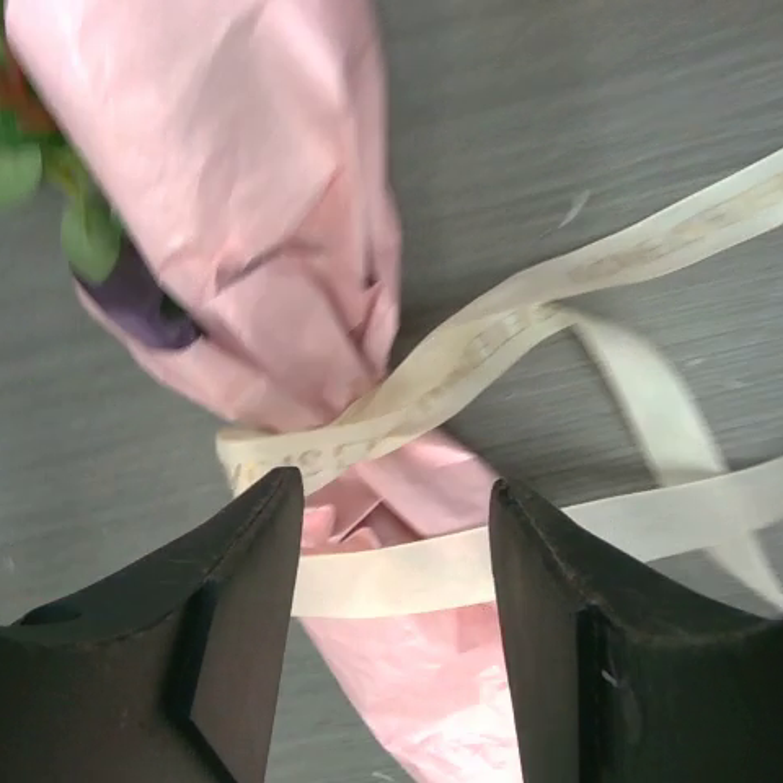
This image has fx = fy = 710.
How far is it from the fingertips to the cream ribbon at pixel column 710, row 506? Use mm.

175 mm

